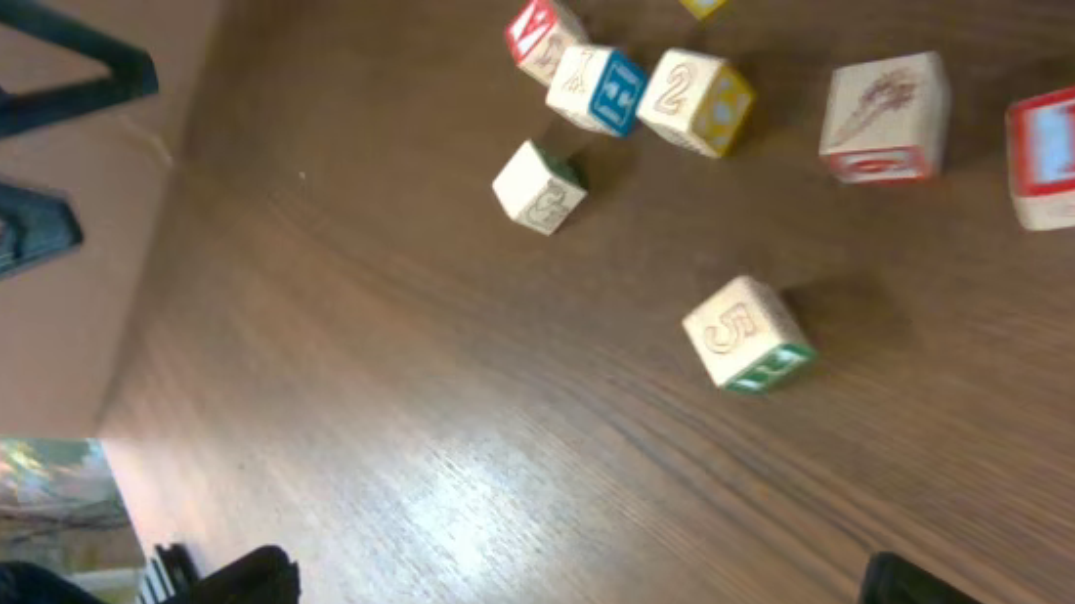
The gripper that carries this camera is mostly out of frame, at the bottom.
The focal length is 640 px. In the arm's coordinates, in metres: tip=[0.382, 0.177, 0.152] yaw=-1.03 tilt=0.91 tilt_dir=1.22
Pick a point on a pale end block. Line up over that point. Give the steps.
Pale end block: pixel (743, 331)
Going straight down, the gripper lands at: (870, 538)
Offset right in the image ≈ -0.027 m
Offset up in the image ≈ 0.071 m
Image right, in the arm's axes = (cos(yaw), sin(yaw)) = (cos(-1.03), sin(-1.03)) = (0.515, -0.857)
Image up, in the arm's axes = (-sin(yaw), cos(yaw)) = (0.857, 0.515)
Move = offset right × image right + offset up × image up = -0.027 × (0.515, -0.857) + 0.071 × (0.857, 0.515) = (0.047, 0.060) m
New position = tip + move = (0.382, 0.177) + (0.047, 0.060) = (0.429, 0.237) m
Length of the move = √(0.047² + 0.060²) = 0.076 m
Lined up before the move (within 0.02 m)? 0.076 ≥ 0.02, so no
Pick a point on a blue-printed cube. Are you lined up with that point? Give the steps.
Blue-printed cube: pixel (595, 94)
Going straight down, the gripper lands at: (870, 538)
Offset right in the image ≈ -0.093 m
Offset up in the image ≈ 0.195 m
Image right, in the arm's axes = (cos(yaw), sin(yaw)) = (cos(-1.03), sin(-1.03)) = (0.515, -0.857)
Image up, in the arm's axes = (-sin(yaw), cos(yaw)) = (0.857, 0.515)
Move = offset right × image right + offset up × image up = -0.093 × (0.515, -0.857) + 0.195 × (0.857, 0.515) = (0.119, 0.180) m
New position = tip + move = (0.382, 0.177) + (0.119, 0.180) = (0.501, 0.357) m
Length of the move = √(0.119² + 0.180²) = 0.216 m
Lined up (within 0.02 m)? 0.216 ≥ 0.02, so no
